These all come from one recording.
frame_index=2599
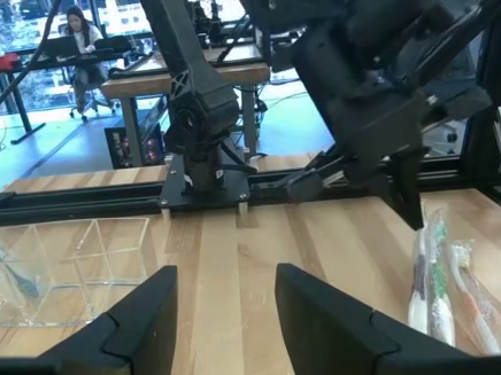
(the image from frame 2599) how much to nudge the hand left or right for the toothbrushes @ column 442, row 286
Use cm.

right by 21.4 centimeters

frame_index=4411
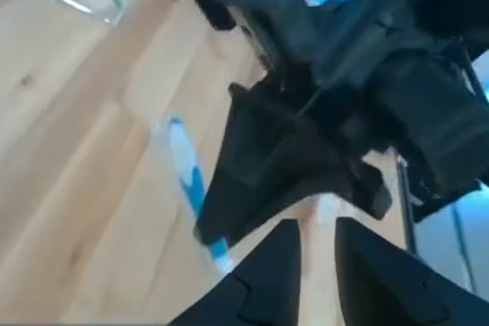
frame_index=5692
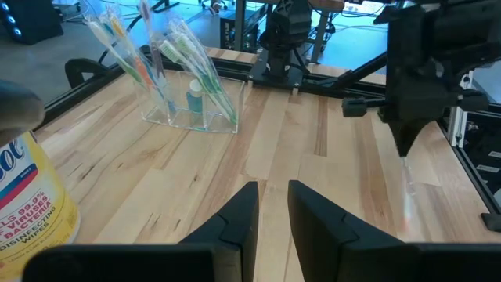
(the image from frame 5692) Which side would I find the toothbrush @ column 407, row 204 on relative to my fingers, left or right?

right

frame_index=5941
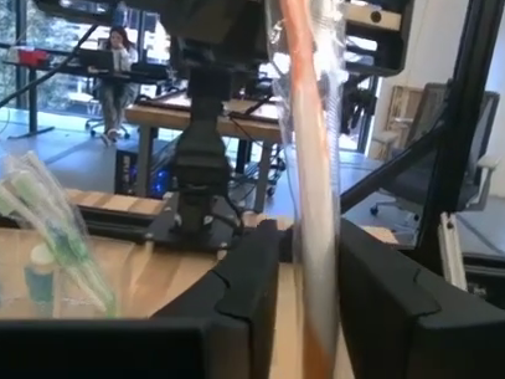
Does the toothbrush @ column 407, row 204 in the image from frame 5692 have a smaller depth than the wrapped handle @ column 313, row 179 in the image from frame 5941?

no

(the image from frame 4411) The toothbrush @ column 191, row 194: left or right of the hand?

left

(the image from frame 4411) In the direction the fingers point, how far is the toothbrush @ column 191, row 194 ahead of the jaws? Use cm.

approx. 23.3 centimeters

